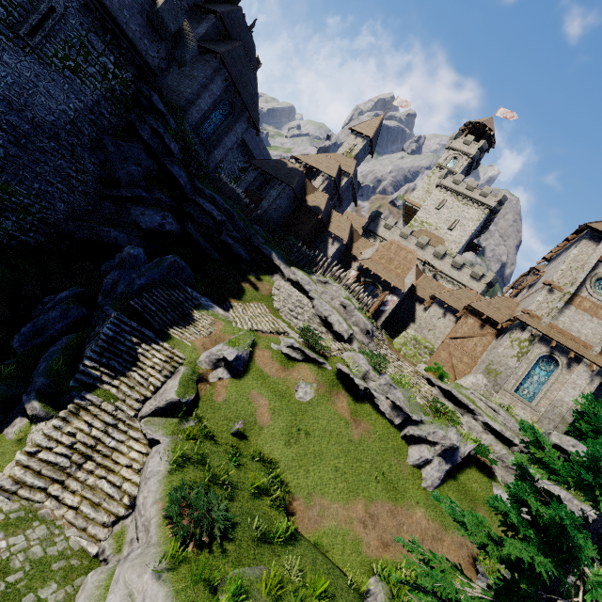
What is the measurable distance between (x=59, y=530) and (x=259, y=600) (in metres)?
6.11

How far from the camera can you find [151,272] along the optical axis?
18750 mm

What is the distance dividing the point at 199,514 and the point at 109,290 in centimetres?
1429

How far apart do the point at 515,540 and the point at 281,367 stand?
13279 mm

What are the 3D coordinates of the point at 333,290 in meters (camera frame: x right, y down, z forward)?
(2.77, -0.92, 25.69)

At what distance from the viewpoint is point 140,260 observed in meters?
18.8

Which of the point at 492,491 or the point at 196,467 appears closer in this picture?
the point at 196,467

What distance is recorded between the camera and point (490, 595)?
5.72 metres

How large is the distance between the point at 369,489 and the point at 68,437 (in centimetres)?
1205

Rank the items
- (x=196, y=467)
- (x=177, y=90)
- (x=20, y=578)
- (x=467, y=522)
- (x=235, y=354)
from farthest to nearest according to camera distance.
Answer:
(x=177, y=90) → (x=235, y=354) → (x=196, y=467) → (x=20, y=578) → (x=467, y=522)

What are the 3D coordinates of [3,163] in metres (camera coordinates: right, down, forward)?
(-15.90, -7.36, 16.08)

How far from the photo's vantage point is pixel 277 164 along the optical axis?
34.0 metres

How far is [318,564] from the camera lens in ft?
31.7

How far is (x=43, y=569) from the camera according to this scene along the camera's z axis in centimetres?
767

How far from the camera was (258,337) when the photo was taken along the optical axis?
1894cm

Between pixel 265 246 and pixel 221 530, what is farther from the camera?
pixel 265 246

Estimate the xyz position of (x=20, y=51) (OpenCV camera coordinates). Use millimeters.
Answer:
(-13752, -12231, 14742)

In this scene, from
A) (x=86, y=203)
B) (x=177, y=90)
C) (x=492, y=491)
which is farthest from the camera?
(x=177, y=90)

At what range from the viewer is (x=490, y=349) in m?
25.3

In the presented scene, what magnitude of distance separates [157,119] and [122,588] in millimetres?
23454

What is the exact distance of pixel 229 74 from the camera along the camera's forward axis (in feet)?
74.2

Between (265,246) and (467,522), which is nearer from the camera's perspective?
(467,522)

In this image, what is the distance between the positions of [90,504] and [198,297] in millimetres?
12611
